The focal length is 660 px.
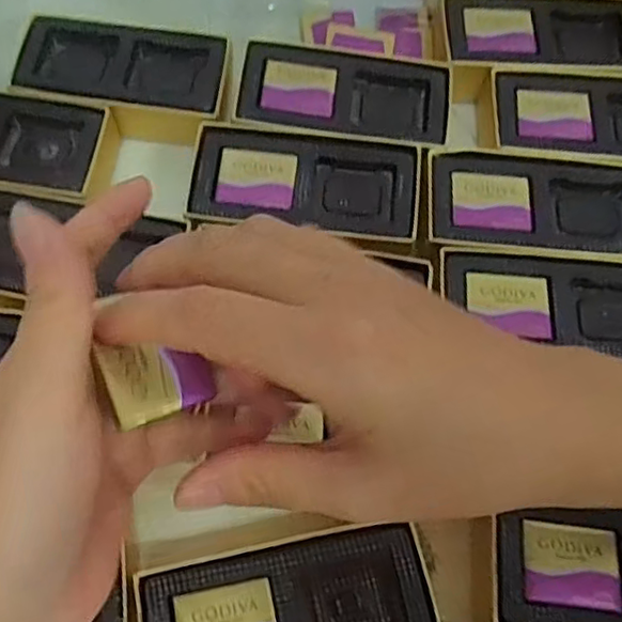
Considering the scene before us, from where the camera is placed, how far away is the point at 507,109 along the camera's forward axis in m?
0.368

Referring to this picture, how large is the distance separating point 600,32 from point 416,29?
104 mm

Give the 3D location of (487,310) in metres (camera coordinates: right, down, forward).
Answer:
(0.083, 0.000, 0.319)

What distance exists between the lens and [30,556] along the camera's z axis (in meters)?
0.152

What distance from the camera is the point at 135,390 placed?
189 millimetres

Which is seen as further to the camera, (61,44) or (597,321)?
(61,44)

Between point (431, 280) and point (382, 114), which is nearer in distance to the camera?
point (431, 280)

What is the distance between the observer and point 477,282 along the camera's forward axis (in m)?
0.324

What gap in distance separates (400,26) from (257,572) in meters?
0.324

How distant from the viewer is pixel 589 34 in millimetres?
398

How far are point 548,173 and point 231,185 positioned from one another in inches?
6.41

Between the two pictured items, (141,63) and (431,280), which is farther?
(141,63)

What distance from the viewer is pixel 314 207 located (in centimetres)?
34.0

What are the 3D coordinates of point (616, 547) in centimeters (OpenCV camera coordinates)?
(12.4, 9.7, 27.8)

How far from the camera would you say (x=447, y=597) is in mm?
294

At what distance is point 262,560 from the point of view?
26.7 centimetres

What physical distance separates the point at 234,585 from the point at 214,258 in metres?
0.148

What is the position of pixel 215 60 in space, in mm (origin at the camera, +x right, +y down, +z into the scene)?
(-53, -137, 366)

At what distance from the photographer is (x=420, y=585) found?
0.266 metres

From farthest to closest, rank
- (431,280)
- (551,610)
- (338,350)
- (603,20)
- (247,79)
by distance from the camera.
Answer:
1. (603,20)
2. (247,79)
3. (431,280)
4. (551,610)
5. (338,350)

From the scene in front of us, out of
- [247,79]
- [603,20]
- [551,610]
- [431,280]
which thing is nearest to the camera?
[551,610]

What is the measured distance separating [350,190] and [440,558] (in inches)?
7.18

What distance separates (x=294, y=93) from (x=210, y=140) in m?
0.054
